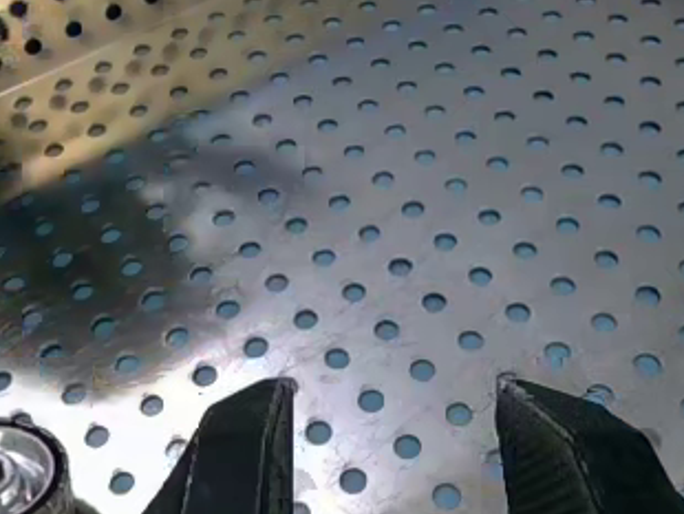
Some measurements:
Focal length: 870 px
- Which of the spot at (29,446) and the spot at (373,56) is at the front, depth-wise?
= spot at (29,446)
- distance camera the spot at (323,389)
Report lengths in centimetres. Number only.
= 21
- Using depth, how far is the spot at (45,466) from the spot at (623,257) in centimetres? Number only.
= 15
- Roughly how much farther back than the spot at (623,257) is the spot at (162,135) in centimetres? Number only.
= 5
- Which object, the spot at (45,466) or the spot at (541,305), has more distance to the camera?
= spot at (541,305)
